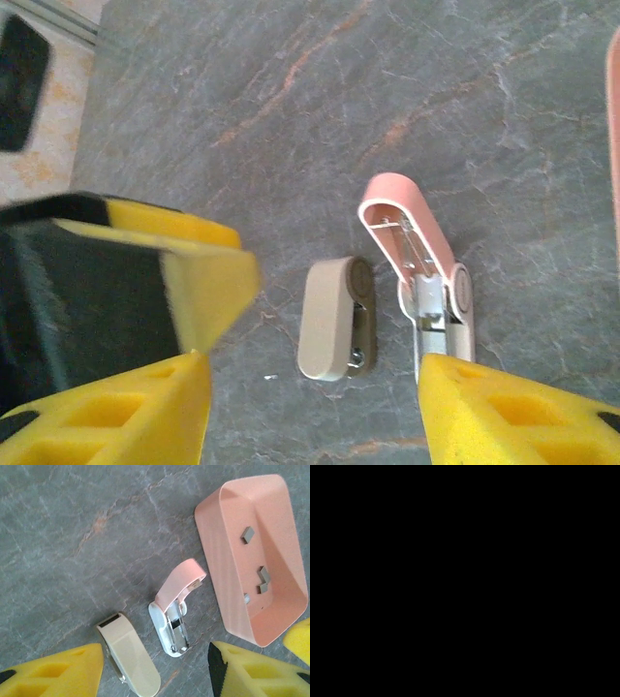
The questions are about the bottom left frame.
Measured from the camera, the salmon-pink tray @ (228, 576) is 7.9 inches away.
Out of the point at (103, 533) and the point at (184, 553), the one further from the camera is the point at (184, 553).
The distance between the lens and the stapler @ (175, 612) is 7.1 inches.
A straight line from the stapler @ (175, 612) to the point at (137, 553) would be 2.6 inches long.
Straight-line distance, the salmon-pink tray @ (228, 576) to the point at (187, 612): 2.3 inches.
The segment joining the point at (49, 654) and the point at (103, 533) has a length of 4.2 inches.
